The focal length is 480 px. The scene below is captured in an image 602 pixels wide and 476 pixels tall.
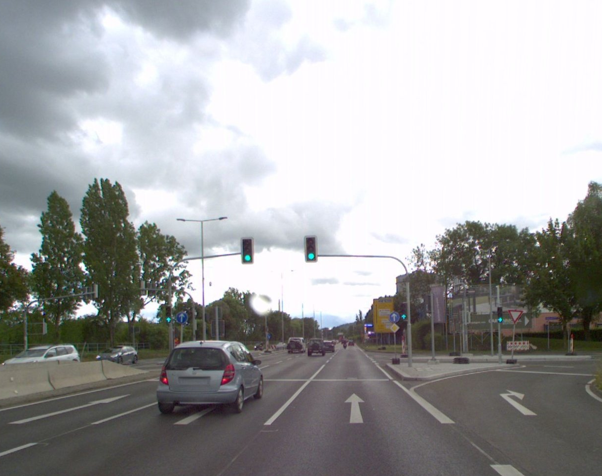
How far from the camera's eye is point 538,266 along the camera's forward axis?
4584cm

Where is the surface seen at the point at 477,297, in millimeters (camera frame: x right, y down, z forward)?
(18678, 6045, 48794)

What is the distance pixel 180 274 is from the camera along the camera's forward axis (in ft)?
250

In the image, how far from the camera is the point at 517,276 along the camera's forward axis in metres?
47.7

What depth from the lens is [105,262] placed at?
59614mm

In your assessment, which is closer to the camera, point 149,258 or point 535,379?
point 535,379

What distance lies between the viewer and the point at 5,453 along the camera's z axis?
668 cm

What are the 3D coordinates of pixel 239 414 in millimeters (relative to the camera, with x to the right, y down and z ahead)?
(-1321, 3707, 9905)

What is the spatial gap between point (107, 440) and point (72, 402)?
5.79m

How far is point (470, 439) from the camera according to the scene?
6.59 meters

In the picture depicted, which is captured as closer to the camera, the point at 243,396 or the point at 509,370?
the point at 243,396

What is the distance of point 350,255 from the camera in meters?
24.7

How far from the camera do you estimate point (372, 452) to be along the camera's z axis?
19.5 ft

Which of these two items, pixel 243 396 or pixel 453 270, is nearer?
pixel 243 396

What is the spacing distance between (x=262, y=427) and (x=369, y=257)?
1716cm

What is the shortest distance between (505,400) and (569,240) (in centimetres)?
4000

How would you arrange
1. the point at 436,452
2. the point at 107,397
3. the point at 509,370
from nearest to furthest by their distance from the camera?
the point at 436,452 < the point at 107,397 < the point at 509,370

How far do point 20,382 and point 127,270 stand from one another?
47.8 meters

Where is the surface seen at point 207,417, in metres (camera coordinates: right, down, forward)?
(-1.90, 3.59, 9.44)

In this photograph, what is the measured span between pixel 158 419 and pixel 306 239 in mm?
16145

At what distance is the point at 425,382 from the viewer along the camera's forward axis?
51.7 feet

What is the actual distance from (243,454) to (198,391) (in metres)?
3.19

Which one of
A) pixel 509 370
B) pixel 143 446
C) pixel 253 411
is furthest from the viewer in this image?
pixel 509 370
